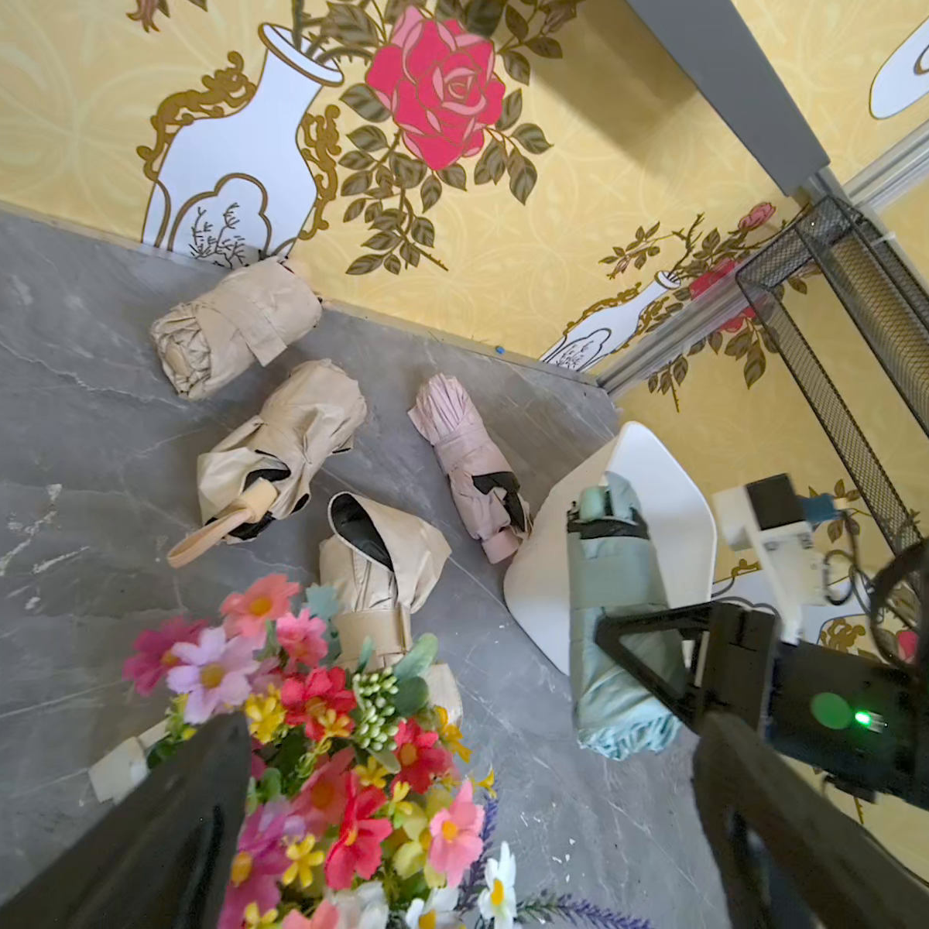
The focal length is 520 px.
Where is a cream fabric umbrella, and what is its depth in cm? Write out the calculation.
Pixel: (258, 469)
Edges: (168, 557), (356, 383)
Apparent size = √((356 − 168)² + (557 − 383)²) = 256 px
Physical size ≈ 19.8 cm
Depth = focal length × physical size ÷ apparent size = 520 × 19.8 ÷ 256 = 40.2 cm
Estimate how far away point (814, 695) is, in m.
0.256
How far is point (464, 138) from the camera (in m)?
0.484
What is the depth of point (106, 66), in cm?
36.2
